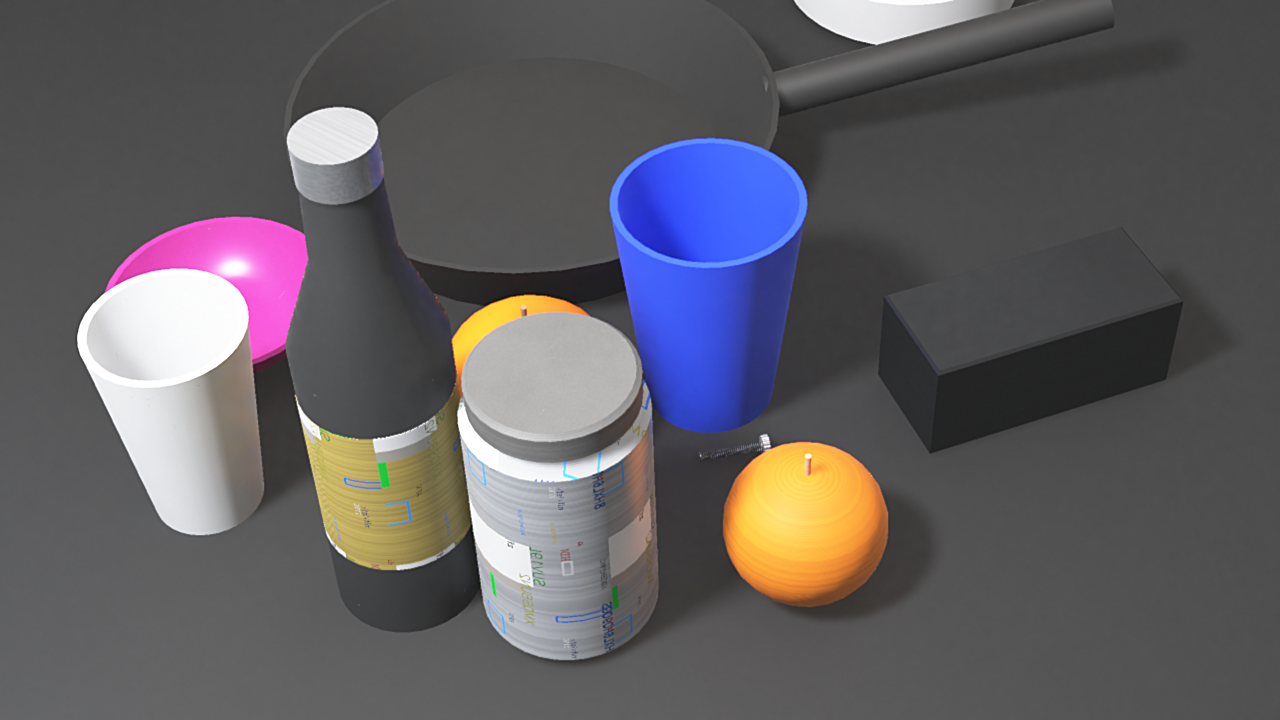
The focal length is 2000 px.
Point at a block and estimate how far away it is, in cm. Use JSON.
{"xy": [1027, 338], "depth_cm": 84.0}
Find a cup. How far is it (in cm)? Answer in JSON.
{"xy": [187, 415], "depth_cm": 78.3}
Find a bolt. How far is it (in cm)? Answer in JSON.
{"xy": [738, 449], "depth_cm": 86.1}
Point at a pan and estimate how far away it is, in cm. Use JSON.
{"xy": [578, 107], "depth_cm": 103.4}
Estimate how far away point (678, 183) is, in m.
0.855
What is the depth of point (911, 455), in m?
0.863
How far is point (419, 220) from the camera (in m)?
0.976
